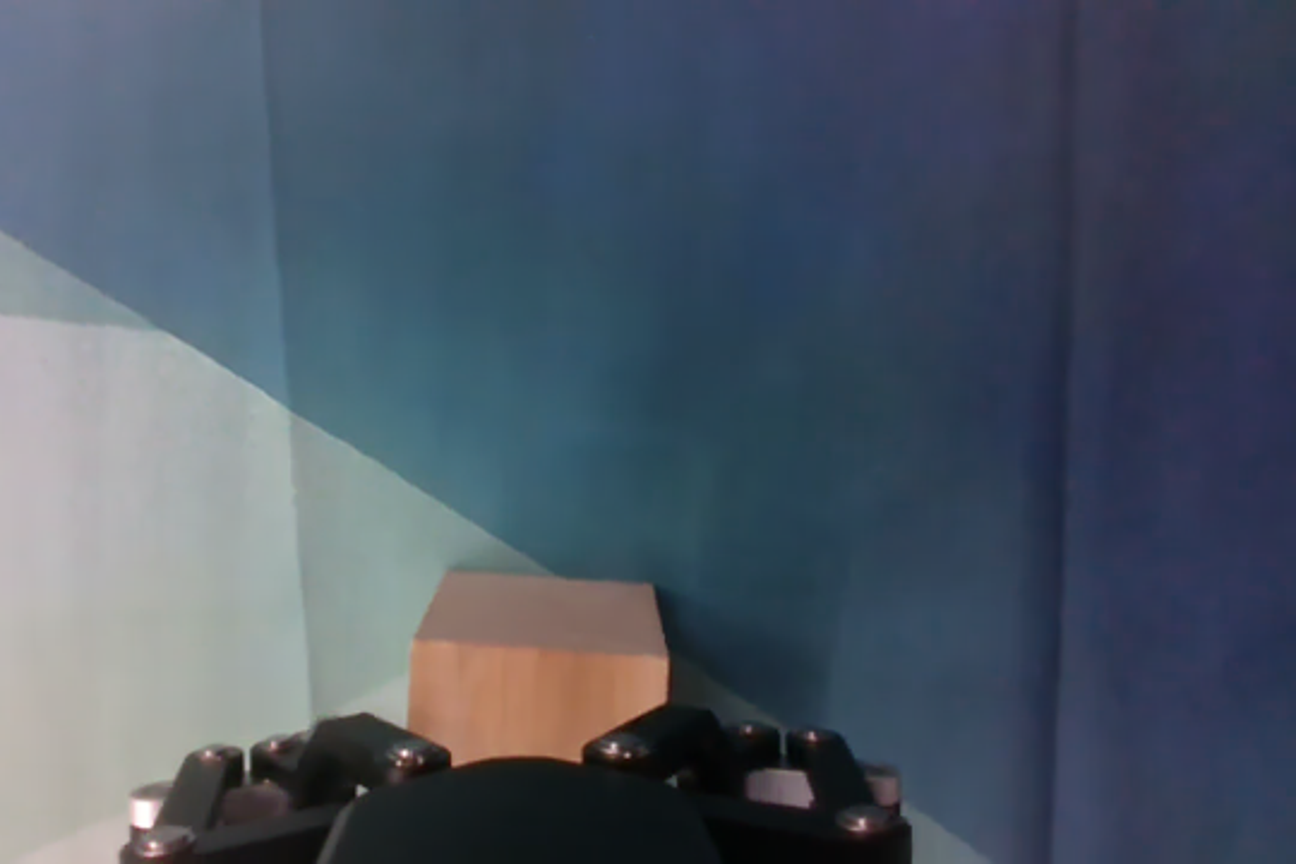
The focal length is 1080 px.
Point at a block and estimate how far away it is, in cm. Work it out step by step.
Location: (541, 663)
Endpoints: (410, 666), (667, 677)
Span in pixels = sqrt((667 - 410)**2 + (677 - 666)**2) = 257 px
True span ~ 5.7 cm
Depth = focal length * true span / span in pixels = 1080 * 5.7 / 257 = 24.0 cm
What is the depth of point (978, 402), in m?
0.284
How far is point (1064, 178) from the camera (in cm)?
27.6
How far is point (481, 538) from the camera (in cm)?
29.5
